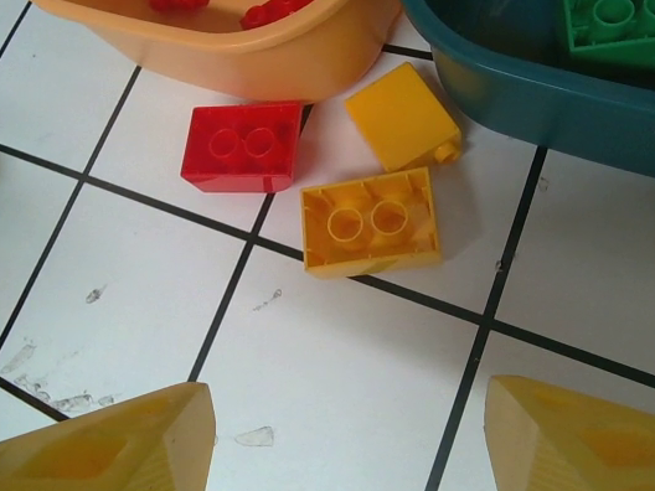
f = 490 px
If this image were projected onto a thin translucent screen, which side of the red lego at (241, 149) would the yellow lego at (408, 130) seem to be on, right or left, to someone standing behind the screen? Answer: Left
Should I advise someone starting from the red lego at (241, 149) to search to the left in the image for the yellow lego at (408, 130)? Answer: No
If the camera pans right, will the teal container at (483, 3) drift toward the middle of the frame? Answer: Yes
